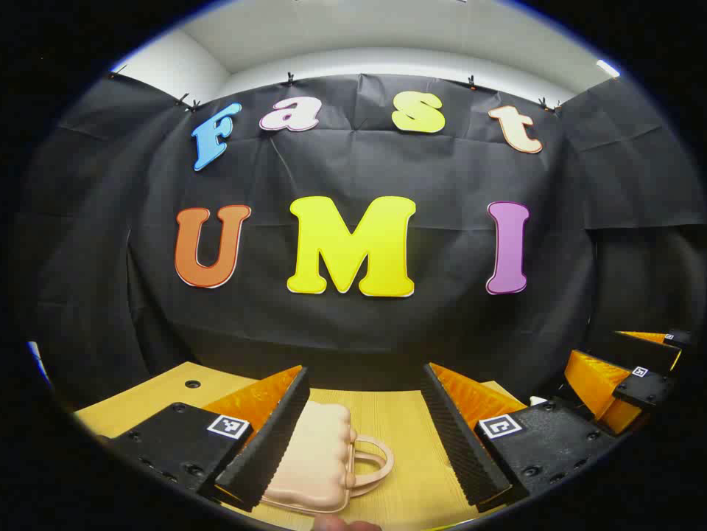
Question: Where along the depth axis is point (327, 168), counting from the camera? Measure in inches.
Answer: around 21.0 in

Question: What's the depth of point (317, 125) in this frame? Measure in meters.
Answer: around 0.540 m

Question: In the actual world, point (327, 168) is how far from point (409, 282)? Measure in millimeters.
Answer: around 373 mm

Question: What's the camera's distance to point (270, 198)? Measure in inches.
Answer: around 21.2 in

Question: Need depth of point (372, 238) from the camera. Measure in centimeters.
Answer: around 51.7 cm

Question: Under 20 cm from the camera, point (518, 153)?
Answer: no

